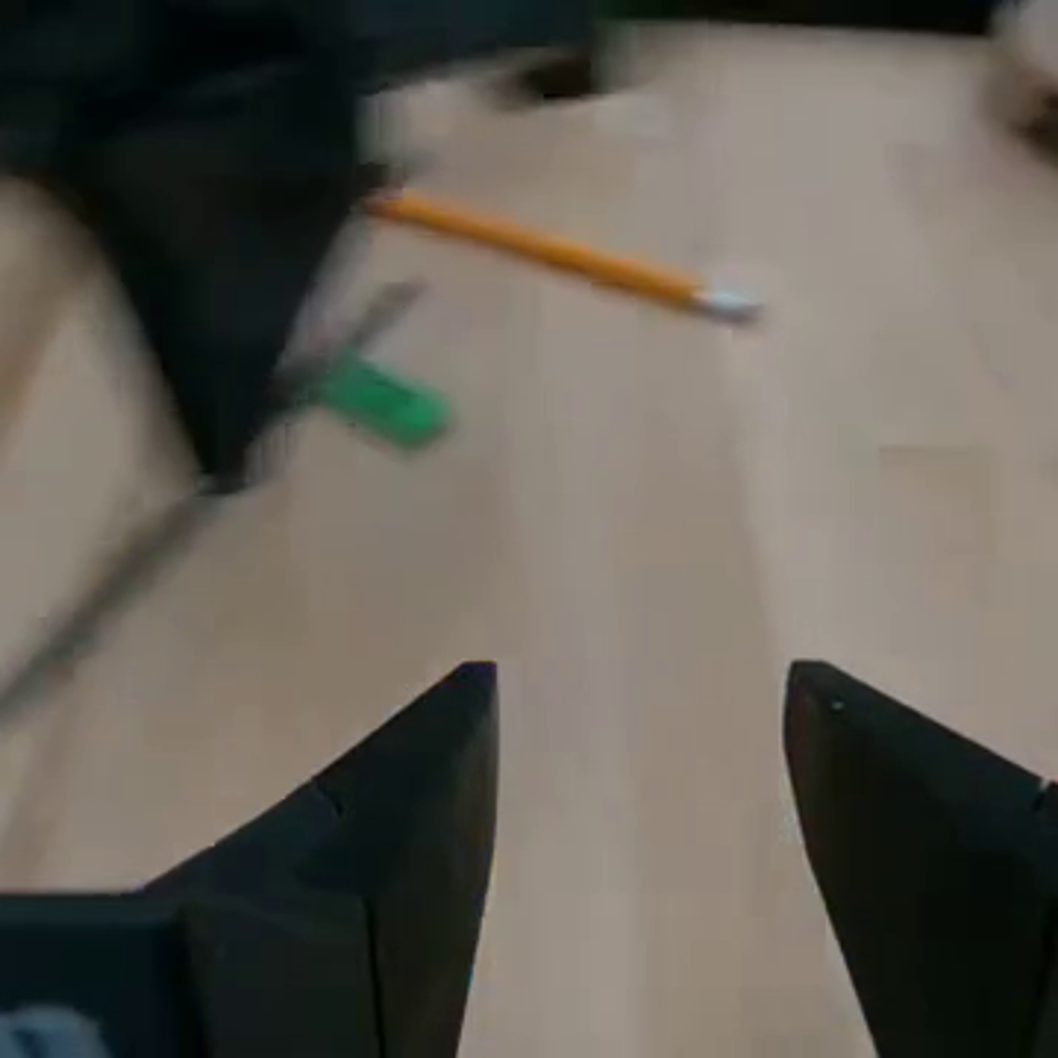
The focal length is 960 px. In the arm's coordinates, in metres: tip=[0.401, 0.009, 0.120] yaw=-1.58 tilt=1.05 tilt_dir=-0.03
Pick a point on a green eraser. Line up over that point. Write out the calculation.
Green eraser: pixel (383, 401)
Where the gripper would land: (576, 994)
Offset right in the image ≈ -0.063 m
Offset up in the image ≈ 0.178 m
Image right, in the arm's axes = (cos(yaw), sin(yaw)) = (cos(-1.58), sin(-1.58)) = (-0.009, -1.000)
Image up, in the arm's axes = (-sin(yaw), cos(yaw)) = (1.000, -0.009)
Move = offset right · image right + offset up · image up = -0.063 · (-0.009, -1.000) + 0.178 · (1.000, -0.009) = (0.179, 0.061) m
Target = tip + move = (0.401, 0.009) + (0.179, 0.061) = (0.580, 0.070) m
Length of the move = √(0.179² + 0.061²) = 0.189 m
Lined up already (within 0.02 m)? 0.189 ≥ 0.02, so no
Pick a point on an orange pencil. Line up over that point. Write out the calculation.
Orange pencil: pixel (409, 207)
Where the gripper would land: (576, 994)
Offset right in the image ≈ -0.065 m
Offset up in the image ≈ 0.289 m
Image right, in the arm's axes = (cos(yaw), sin(yaw)) = (cos(-1.58), sin(-1.58)) = (-0.009, -1.000)
Image up, in the arm's axes = (-sin(yaw), cos(yaw)) = (1.000, -0.009)
Move = offset right · image right + offset up · image up = -0.065 · (-0.009, -1.000) + 0.289 · (1.000, -0.009) = (0.290, 0.062) m
Target = tip + move = (0.401, 0.009) + (0.290, 0.062) = (0.691, 0.071) m
Length of the move = √(0.290² + 0.062²) = 0.297 m
Lined up already (within 0.02 m)? 0.297 ≥ 0.02, so no
